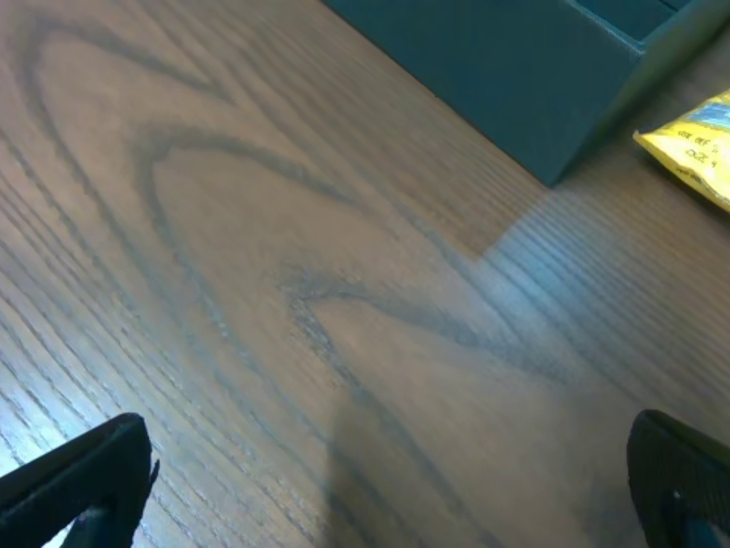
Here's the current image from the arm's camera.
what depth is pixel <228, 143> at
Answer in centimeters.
Estimated at 22.2 cm.
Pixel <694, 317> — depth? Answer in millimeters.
Close to 207 mm.
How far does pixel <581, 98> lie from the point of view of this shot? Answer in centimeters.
Maybe 18.7 cm.
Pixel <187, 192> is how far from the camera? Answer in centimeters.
About 20.9 cm from the camera.
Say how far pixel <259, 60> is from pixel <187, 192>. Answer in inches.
My estimate is 3.3 in.
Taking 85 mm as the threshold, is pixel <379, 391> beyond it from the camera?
Yes.
